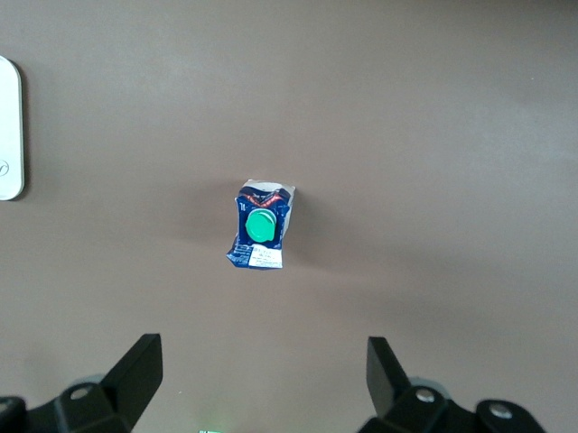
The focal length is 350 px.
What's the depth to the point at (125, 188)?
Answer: About 56.2 cm from the camera.
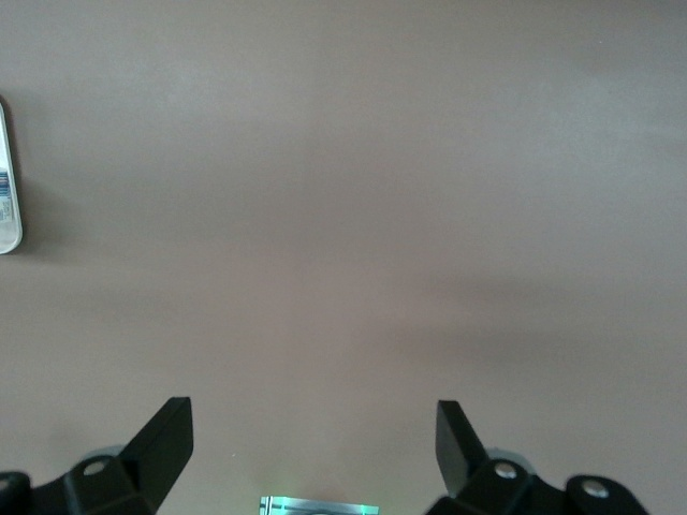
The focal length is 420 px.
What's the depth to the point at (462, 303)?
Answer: About 60.0 cm from the camera.
